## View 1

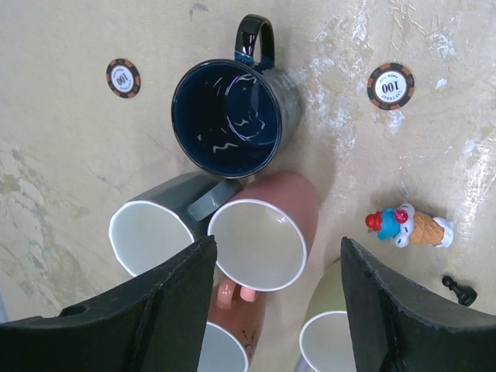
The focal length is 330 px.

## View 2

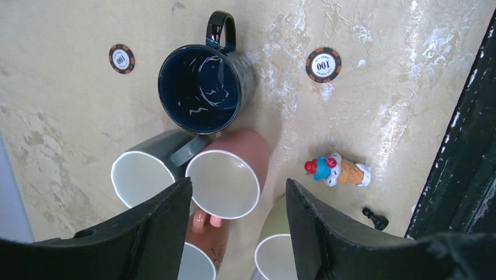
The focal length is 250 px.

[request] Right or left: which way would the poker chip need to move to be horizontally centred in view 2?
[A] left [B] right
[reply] [A]
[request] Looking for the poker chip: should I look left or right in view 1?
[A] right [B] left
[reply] [A]
